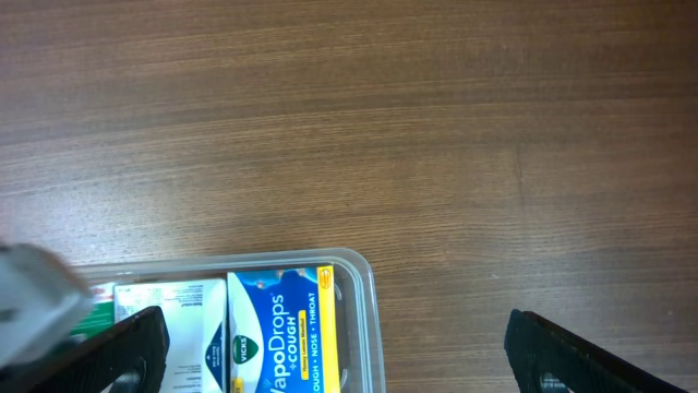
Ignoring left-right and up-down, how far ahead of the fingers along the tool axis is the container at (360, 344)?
About 14.4 cm.
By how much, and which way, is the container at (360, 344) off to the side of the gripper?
1.1 cm to the right.
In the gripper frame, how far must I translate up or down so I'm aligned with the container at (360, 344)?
16.3 cm down.
